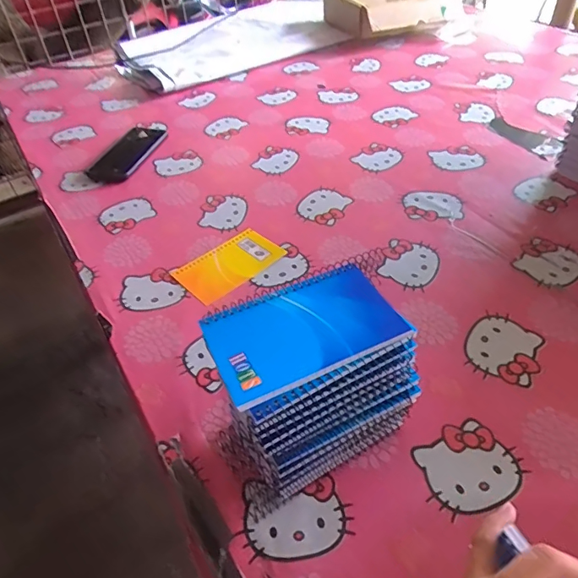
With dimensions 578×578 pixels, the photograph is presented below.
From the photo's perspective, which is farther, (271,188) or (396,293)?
(271,188)

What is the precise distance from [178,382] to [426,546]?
26.9 cm

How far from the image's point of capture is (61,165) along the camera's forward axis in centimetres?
81.4

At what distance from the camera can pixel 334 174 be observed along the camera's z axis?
2.448 ft

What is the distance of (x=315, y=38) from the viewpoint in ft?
3.971

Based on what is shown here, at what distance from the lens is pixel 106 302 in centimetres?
59.1

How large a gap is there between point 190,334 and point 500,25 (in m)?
1.190

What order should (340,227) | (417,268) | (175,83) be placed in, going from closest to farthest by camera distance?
(417,268), (340,227), (175,83)

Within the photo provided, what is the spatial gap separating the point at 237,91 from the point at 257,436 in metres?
0.867

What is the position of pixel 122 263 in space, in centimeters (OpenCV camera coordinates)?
(-22.1, -3.4, 63.4)

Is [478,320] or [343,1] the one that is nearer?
[478,320]

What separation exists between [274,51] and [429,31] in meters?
0.383

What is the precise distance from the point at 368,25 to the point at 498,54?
295 mm

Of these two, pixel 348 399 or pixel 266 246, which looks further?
pixel 266 246

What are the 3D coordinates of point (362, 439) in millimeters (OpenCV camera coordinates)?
(60, 124, 394)

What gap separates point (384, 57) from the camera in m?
1.100

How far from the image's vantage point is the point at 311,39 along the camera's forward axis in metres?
1.211

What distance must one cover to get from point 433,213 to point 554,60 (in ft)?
2.211

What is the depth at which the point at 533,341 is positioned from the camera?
0.498 metres

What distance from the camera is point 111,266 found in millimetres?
629

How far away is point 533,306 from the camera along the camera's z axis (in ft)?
1.754

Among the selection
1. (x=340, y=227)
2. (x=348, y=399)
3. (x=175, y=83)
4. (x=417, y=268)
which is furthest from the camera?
(x=175, y=83)

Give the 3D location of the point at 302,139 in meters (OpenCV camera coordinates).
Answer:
(0.024, -0.261, 0.838)
